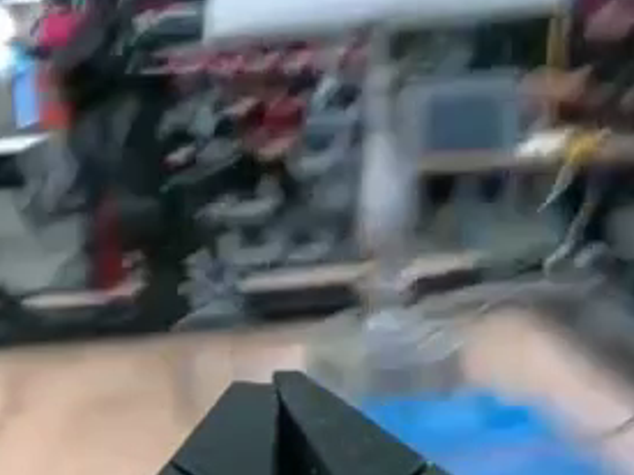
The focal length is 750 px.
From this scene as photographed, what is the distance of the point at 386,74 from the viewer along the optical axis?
0.57m

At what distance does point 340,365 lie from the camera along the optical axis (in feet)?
1.97

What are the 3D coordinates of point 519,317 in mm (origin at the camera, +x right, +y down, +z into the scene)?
(191, 78, 756)

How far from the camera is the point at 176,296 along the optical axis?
73.4 centimetres

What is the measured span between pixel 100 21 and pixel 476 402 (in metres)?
0.42

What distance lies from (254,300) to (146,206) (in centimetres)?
14.9

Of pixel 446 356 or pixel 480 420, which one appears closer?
pixel 480 420

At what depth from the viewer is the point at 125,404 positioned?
0.58 meters

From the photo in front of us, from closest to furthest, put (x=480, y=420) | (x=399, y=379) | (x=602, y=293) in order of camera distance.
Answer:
1. (x=480, y=420)
2. (x=399, y=379)
3. (x=602, y=293)

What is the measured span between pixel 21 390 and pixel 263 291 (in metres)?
0.28

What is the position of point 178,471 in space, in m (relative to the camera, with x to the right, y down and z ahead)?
(-0.014, 0.023, 0.070)

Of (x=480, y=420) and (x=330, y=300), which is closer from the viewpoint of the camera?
(x=480, y=420)

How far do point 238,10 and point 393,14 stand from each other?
137 millimetres

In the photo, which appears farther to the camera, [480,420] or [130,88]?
[130,88]

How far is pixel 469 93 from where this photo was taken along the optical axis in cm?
224.8

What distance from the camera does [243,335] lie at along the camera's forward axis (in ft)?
2.38

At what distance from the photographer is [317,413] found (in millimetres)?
89

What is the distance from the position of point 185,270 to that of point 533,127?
1.79 meters

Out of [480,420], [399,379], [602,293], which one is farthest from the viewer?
[602,293]

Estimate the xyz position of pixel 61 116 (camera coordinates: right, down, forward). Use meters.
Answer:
(-0.208, -0.098, 0.584)

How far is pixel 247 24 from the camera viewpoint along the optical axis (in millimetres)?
525

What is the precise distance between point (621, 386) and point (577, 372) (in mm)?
37

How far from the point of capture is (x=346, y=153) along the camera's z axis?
2.20m
